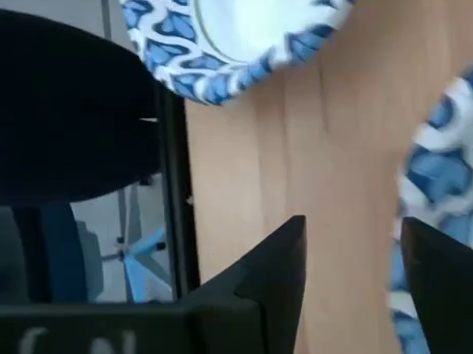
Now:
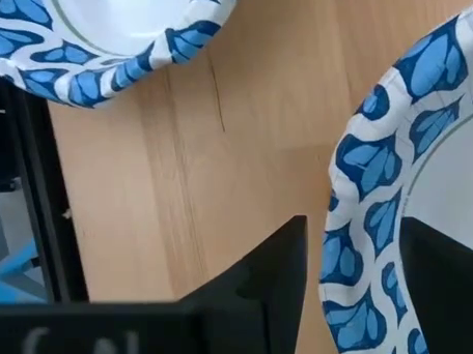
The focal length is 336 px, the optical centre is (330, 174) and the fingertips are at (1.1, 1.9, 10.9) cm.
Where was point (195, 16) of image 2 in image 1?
[312, 19]
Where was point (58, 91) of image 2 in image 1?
[196, 91]
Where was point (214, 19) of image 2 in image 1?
[330, 22]
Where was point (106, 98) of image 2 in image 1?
[232, 96]
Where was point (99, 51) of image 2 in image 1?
[227, 59]
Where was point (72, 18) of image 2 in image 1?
[210, 33]
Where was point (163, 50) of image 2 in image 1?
[282, 52]
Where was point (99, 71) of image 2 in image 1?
[227, 74]
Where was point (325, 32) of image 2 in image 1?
[433, 31]
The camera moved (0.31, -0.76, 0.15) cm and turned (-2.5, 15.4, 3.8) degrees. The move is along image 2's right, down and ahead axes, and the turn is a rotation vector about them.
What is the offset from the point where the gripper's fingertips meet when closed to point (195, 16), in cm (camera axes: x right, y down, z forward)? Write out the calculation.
Match in image 1: (312, 19)
Lens distortion: small
Corrected for the turn = (312, 19) rotated by (2.5, -15.4, -3.8) degrees = (204, -4)
Shift in y = -4 - 16 = -20 px
Pixels from centre = -4 - 174 = -178 px
Depth = (focal length × move down - pixels from centre × move ahead) / shift = (336 × (-0.76) - (-178) × 0.15) / (-20) = (-255.36 - (-26.7)) / (-20) = -228.66 / (-20) = 11.4 cm
Right of the camera = (x - centre x) × depth / focal length = (195 - 330) × 11.4 / 336 = -4.6 cm
Down from the camera = (y - centre y) × depth / focal length = (16 - 174) × 11.4 / 336 = -5.4 cm
Offset = (right, down, depth) - fingertips = (-4.6, -5.4, 11.4) - (1.1, 1.9, 10.9) = (-5.7, -7.3, 0.5) cm
Is that point where the fingertips would close? no
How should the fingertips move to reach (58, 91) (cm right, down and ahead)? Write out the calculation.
Match in image 1: (196, 91)
Lens distortion: small
Corrected for the turn = (196, 91) rotated by (2.5, -15.4, -3.8) degrees = (66, 74)
Shift in y = 74 - 91 = -17 px
Pixels from centre = 74 - 174 = -100 px
Depth = (focal length × move down - pixels from centre × move ahead) / shift = (336 × (-0.76) - (-100) × 0.15) / (-17) = (-255.36 - (-15)) / (-17) = -240.36 / (-17) = 14.1 cm
Right of the camera ≈ -11.6 cm
Down from the camera ≈ -3.5 cm
Offset = (right, down, depth) - fingertips = (-11.6, -3.5, 14.1) - (1.1, 1.9, 10.9) = (-12.7, -5.4, 3.2) cm
Is that point where the fingertips would close? no
